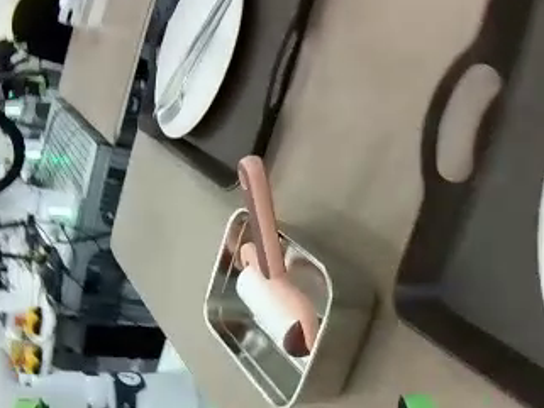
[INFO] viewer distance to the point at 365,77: 542 millimeters.
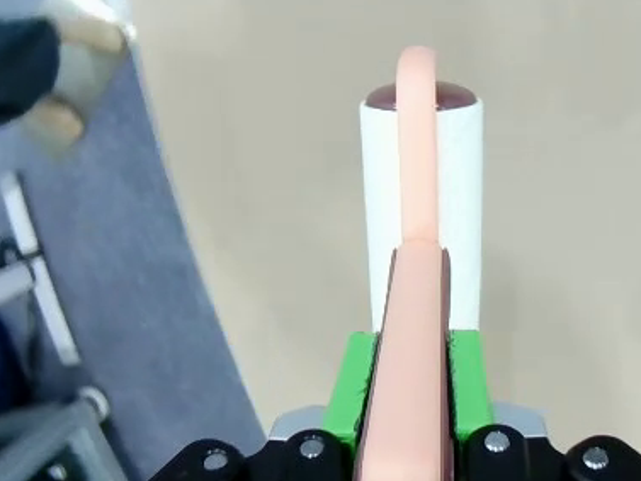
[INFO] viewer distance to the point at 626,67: 338 millimeters.
